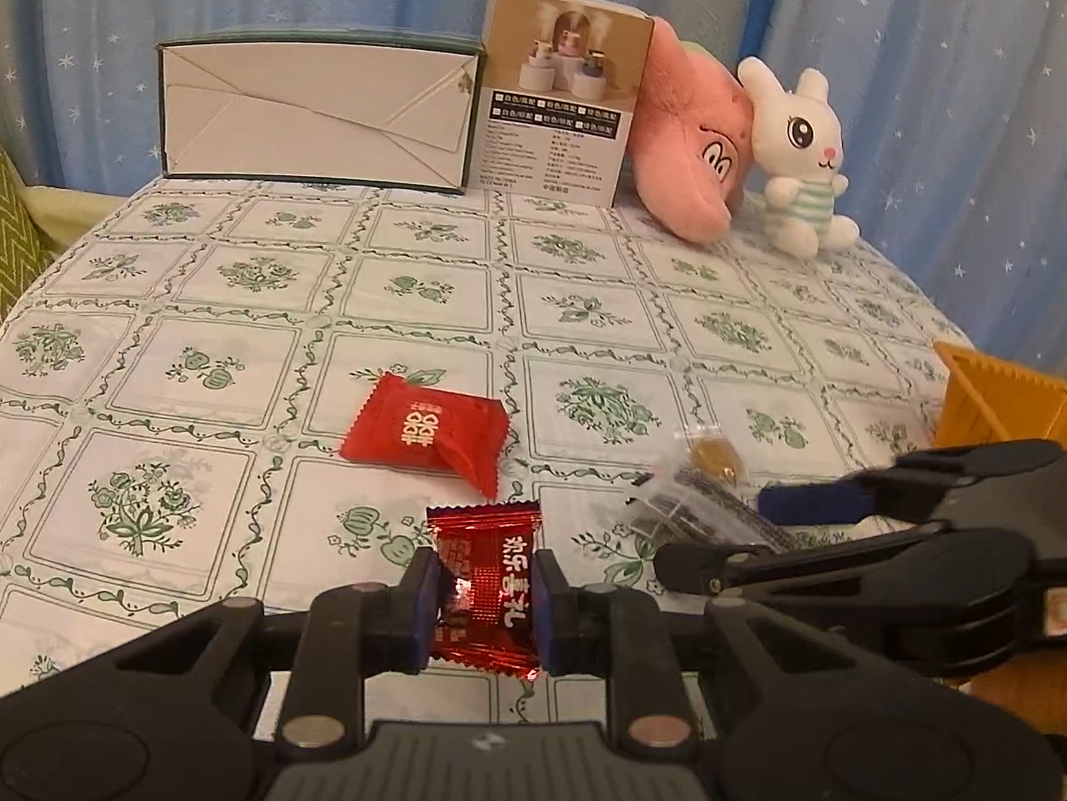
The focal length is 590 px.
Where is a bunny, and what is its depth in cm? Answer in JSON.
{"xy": [795, 126], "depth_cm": 42.7}
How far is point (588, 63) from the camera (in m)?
0.417
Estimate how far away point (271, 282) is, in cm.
32.7
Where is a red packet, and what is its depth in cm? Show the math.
Pixel: (407, 427)
Edges: (359, 412), (500, 451)
Span in the image = √((500 − 359)² + (451 − 412)²) = 146 px
Actual span ≈ 6.2 cm
Depth = focal length × actual span / span in the image = 590 × 6.2 / 146 = 25.1 cm
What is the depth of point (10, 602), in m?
0.159
